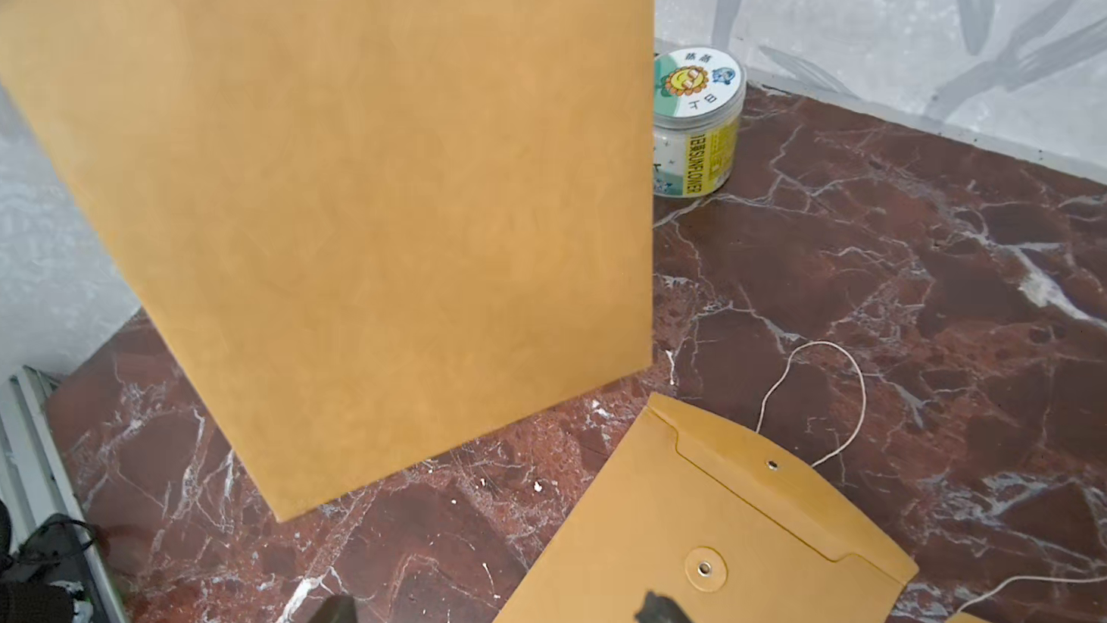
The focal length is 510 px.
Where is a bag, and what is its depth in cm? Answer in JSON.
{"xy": [349, 183], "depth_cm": 14.8}
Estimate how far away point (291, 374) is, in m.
0.171
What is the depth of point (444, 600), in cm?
35.6
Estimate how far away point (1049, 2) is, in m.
0.356
